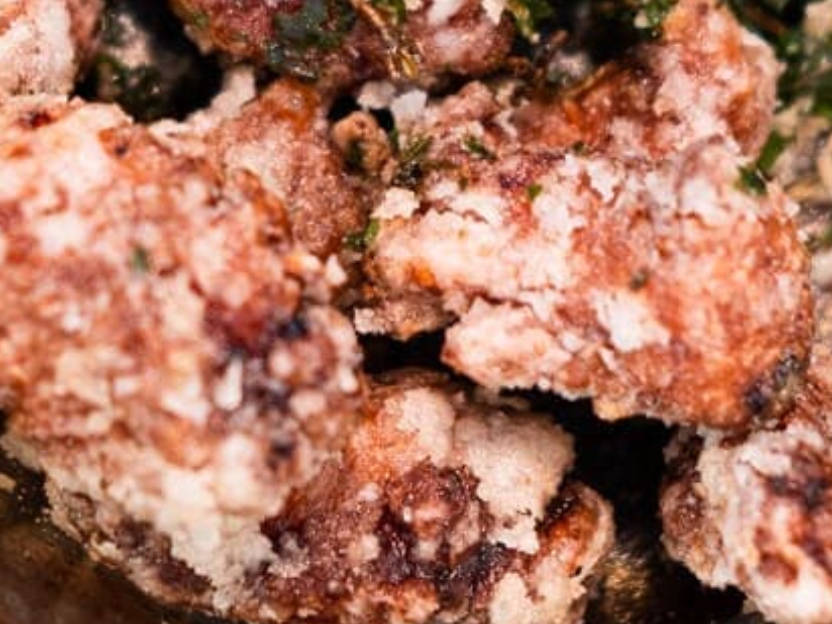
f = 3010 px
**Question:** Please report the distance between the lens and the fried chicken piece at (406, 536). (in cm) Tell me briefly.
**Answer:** The camera is separated from the fried chicken piece at (406, 536) by 28.8cm.

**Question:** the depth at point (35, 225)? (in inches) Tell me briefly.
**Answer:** Point (35, 225) is at a depth of 10.6in.

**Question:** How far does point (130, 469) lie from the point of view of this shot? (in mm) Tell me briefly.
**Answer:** The camera sees point (130, 469) at a depth of 269mm.

